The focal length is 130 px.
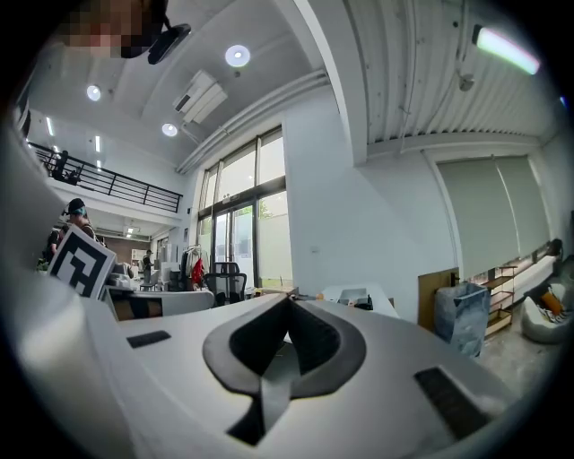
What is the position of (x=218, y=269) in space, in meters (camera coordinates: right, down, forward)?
(-0.837, 0.510, 1.488)

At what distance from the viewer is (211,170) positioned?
4676 millimetres

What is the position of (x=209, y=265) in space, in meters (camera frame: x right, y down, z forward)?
(-2.254, 1.113, 3.498)

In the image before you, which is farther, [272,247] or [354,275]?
[272,247]

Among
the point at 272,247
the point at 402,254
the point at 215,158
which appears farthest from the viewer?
the point at 215,158

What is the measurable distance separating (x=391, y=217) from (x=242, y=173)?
3.64 m

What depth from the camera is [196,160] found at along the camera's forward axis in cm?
432.2

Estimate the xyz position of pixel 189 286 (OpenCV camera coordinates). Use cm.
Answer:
(-278.2, 168.3, 316.5)

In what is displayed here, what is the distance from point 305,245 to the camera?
2.02 meters

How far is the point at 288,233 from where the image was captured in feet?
8.32

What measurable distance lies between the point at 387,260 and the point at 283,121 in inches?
137.86

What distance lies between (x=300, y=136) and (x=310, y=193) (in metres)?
1.33

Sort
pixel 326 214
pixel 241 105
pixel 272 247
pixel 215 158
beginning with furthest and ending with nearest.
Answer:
pixel 215 158
pixel 241 105
pixel 272 247
pixel 326 214

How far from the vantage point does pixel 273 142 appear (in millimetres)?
3282

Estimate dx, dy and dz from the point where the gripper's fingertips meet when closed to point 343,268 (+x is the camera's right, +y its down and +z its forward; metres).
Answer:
(0.761, 0.505, 1.598)

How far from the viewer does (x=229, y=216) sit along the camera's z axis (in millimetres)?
3426

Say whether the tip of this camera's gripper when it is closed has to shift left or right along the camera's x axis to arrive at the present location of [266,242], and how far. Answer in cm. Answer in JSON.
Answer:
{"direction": "left", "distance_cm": 42.6}

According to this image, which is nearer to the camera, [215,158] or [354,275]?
[354,275]

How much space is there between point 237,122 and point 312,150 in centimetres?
272.0

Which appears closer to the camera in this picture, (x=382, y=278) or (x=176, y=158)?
(x=382, y=278)

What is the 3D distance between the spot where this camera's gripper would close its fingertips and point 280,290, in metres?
1.84

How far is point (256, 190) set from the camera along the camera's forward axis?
3040mm

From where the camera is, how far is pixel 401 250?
1393mm

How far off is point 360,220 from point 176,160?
23.165ft

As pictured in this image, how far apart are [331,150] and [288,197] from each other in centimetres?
111.3

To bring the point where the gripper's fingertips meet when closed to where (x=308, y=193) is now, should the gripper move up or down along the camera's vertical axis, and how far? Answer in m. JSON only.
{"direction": "up", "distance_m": 0.603}

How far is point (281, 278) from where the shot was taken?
2245mm
